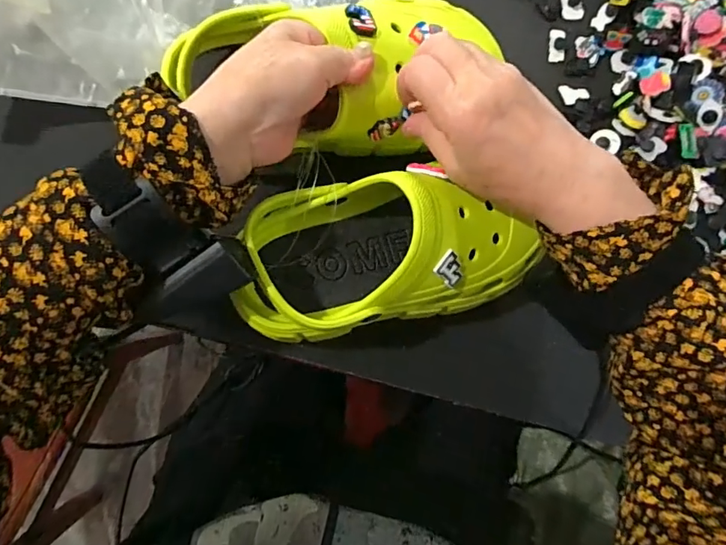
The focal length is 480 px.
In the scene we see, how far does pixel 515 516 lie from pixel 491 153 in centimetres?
55.0

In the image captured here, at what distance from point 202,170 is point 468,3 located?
32.2 cm

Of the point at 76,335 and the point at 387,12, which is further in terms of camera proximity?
the point at 387,12

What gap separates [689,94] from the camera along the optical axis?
1.393 ft

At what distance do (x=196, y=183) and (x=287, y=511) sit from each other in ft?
0.766

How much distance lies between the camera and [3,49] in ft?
1.207

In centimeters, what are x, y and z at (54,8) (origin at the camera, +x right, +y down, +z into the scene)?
(-23.7, -20.3, 36.6)

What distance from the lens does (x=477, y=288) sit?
0.344m

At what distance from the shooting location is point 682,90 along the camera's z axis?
42.5cm

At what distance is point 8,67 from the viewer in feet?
1.193

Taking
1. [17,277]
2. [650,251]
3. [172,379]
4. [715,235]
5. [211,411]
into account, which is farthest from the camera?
[172,379]

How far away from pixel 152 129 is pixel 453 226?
0.609 ft

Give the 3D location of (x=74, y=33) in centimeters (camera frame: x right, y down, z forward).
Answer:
(-22.4, -18.5, 37.0)

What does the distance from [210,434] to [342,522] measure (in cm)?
25.7

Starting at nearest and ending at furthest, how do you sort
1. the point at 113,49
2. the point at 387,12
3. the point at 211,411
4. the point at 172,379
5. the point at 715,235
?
1. the point at 387,12
2. the point at 113,49
3. the point at 715,235
4. the point at 211,411
5. the point at 172,379

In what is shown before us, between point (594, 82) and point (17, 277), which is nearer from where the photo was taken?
point (17, 277)

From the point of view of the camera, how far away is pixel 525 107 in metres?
0.272

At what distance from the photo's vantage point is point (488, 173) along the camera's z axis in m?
0.279

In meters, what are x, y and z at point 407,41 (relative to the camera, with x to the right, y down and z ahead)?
(0.030, -0.155, 0.320)

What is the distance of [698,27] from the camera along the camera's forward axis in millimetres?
431

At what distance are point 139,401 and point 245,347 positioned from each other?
0.720m

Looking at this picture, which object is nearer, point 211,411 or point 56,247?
point 56,247

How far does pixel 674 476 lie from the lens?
10.85 inches
